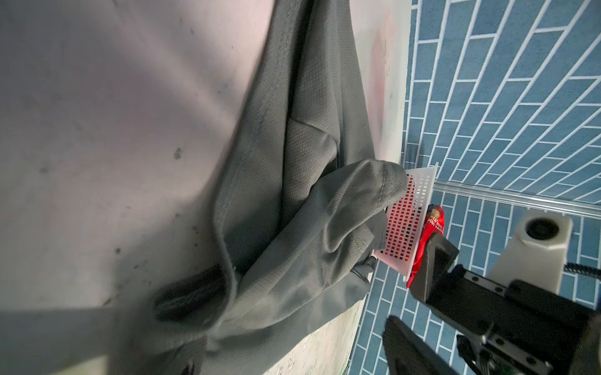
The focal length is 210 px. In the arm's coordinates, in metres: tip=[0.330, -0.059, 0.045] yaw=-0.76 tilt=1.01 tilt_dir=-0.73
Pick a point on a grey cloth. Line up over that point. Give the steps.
Grey cloth: pixel (305, 193)
Where the gripper would land: (227, 287)
Error right in the picture ≈ 0.050 m
Error up in the picture ≈ 0.037 m
Picture right, in the arm's axes = (cos(yaw), sin(yaw)) = (cos(-0.76), sin(-0.76)) = (0.725, -0.689)
Picture up, in the arm's axes = (-sin(yaw), cos(yaw)) = (0.689, 0.725)
Move = error right * picture right + error up * picture up = 0.050 * (0.725, -0.689) + 0.037 * (0.689, 0.725) = (0.062, -0.008) m
Target = tip + move = (0.330, -0.059) + (0.062, -0.008) = (0.392, -0.067) m
Distance to move = sqrt(0.062^2 + (-0.008)^2) = 0.063 m
Lined up to begin with (within 0.02 m)? 0.063 >= 0.02, so no
